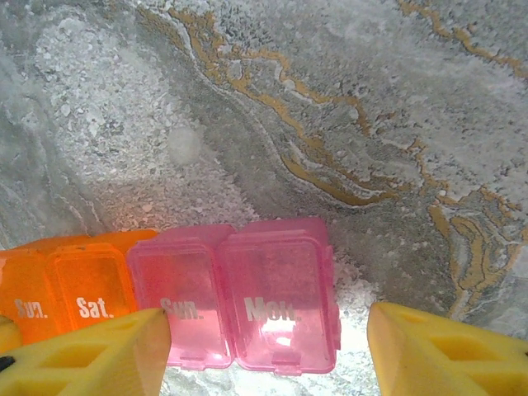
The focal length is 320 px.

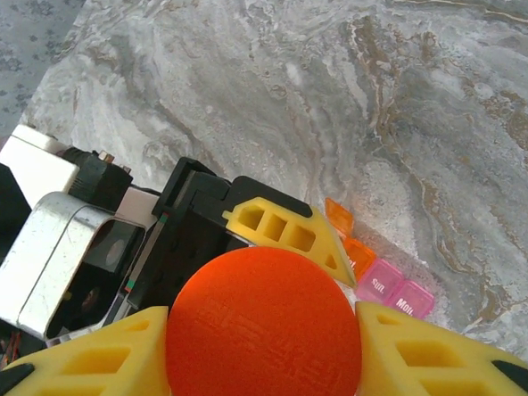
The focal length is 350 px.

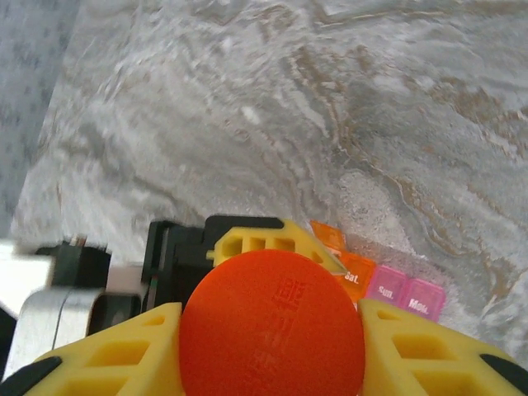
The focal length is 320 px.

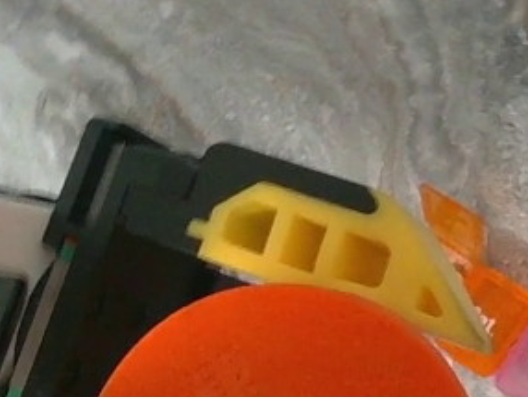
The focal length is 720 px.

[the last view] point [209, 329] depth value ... 8.4 cm.
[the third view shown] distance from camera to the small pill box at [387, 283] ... 27.1 cm.
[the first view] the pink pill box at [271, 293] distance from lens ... 8.4 cm.
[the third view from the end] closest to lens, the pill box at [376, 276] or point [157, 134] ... The pill box at [376, 276].
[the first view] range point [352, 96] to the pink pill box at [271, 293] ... 5.8 cm.
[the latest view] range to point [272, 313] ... 8.4 cm.
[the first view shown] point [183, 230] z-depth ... 10.3 cm.
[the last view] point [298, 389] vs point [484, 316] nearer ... Point [298, 389].
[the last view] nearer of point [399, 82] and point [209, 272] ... Point [209, 272].
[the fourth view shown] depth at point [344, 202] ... 14.9 cm.
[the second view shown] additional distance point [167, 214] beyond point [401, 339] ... 9.7 cm.
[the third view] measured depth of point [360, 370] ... 5.8 cm.
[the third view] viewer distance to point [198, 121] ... 42.1 cm.
